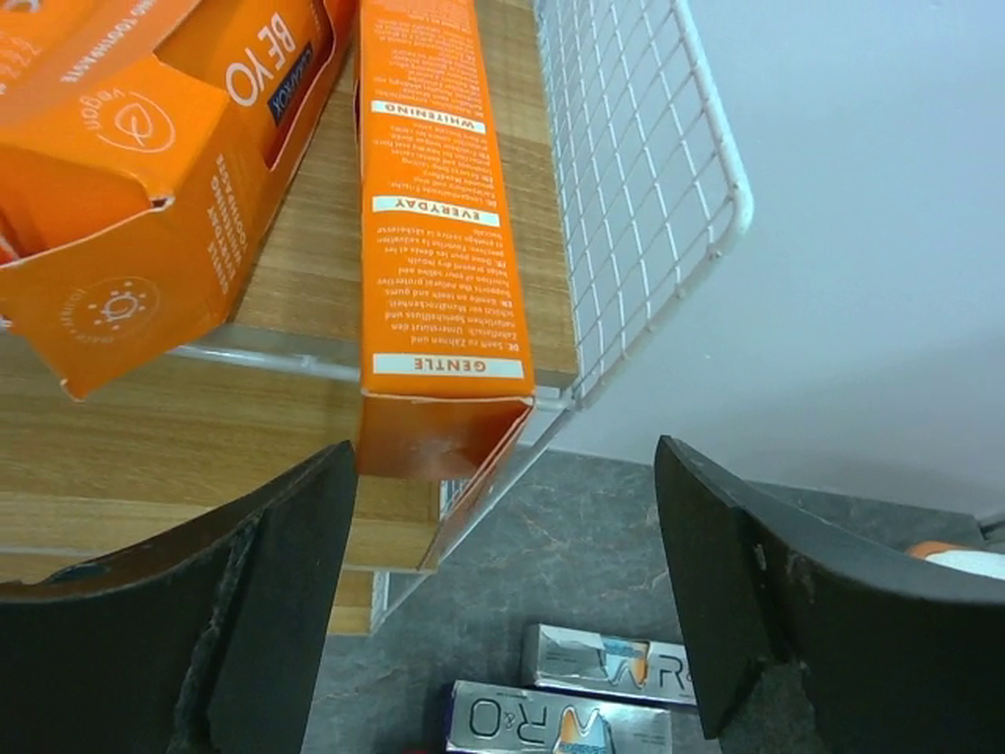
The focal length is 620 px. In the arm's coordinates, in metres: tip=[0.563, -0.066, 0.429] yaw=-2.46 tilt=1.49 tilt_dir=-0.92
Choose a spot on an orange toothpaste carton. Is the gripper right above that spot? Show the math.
Orange toothpaste carton: pixel (448, 369)
Where the gripper would land: (339, 691)
Gap right in the picture ≈ -0.024 m, after correcting for the viewing angle (in raw pixels, the point is right of the landing spot)
Gap up in the picture ≈ -0.005 m, after correcting for the viewing angle (in raw pixels, the point is above the landing spot)
Picture right, in the arm's axes = (cos(yaw), sin(yaw)) = (cos(-2.46), sin(-2.46)) = (-0.777, -0.630)
Picture up, in the arm's axes = (-sin(yaw), cos(yaw)) = (0.630, -0.777)
Move = gap right × picture right + gap up × picture up = -0.024 × (-0.777, -0.630) + (-0.005) × (0.630, -0.777) = (0.015, 0.019) m
Target = tip + move = (0.563, -0.066) + (0.015, 0.019) = (0.578, -0.047) m
Distance to move = √(0.015² + 0.019²) = 0.024 m
Lined up (within 0.02 m)? 0.024 ≥ 0.02, so no
